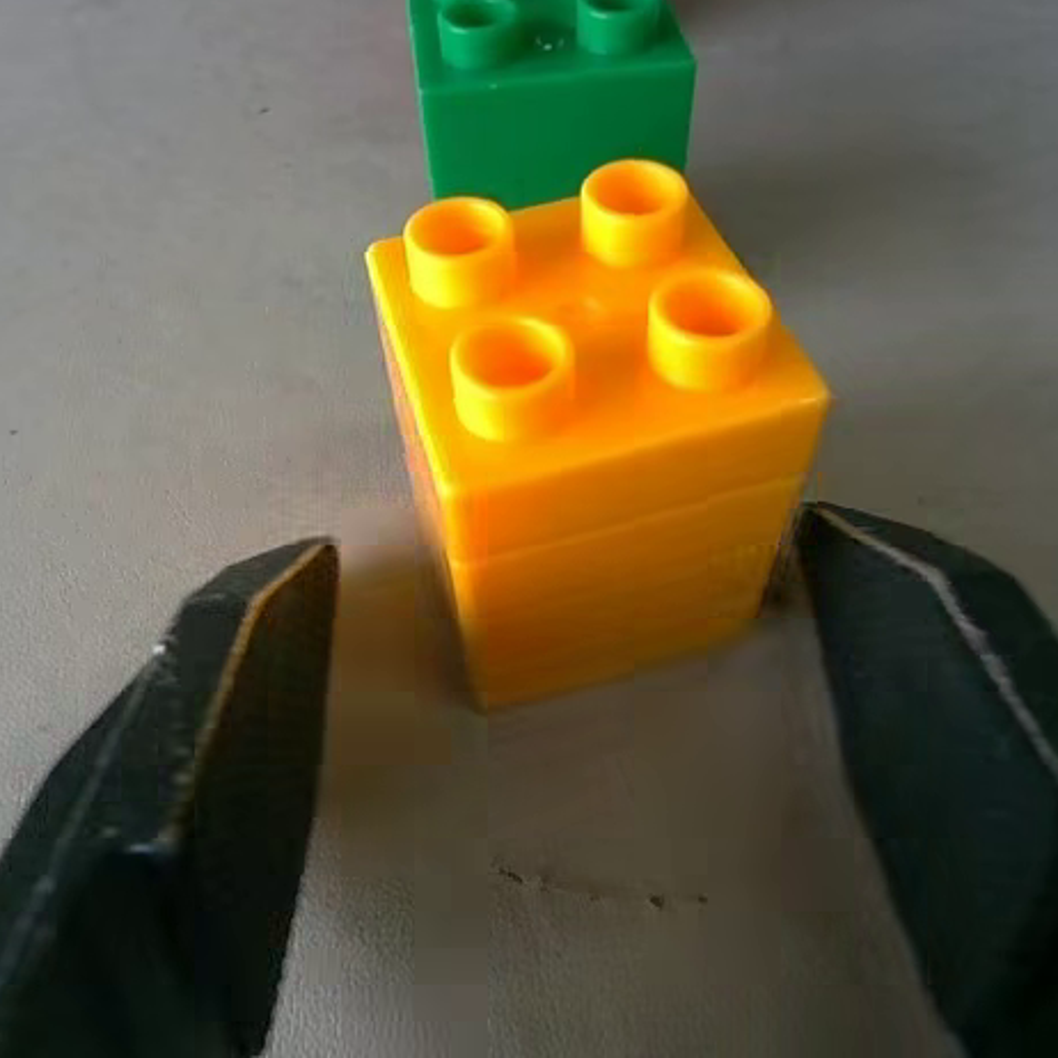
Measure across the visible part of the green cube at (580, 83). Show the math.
Physical size ≈ 3.1 cm
Endpoints: (417, 83), (692, 83)
Size in the image = 692 - 417 = 275 px
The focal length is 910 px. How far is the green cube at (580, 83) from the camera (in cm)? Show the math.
Distance from the camera = focal length · physical size / size in the image = 910 · 3.1 / 275 = 10.3 cm
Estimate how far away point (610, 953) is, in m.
0.079
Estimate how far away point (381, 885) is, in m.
0.083
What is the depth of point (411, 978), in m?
0.078
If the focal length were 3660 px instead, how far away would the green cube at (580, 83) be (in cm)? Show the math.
Distance from the camera = focal length · physical size / size in the image = 3660 · 3.1 / 275 = 41.3 cm
